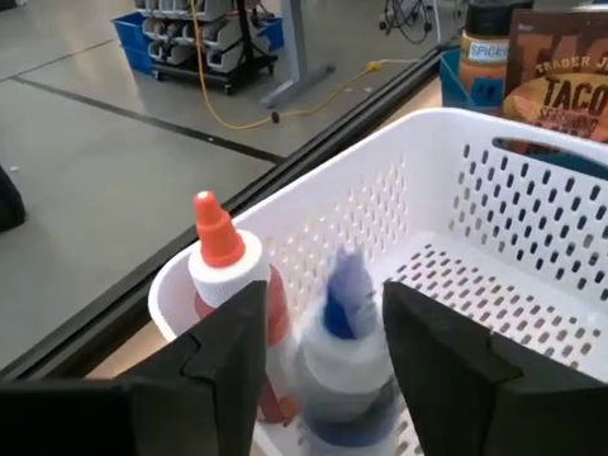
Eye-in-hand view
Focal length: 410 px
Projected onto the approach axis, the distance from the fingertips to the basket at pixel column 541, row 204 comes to 0.113 m.
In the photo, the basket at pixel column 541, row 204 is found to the right of the gripper.
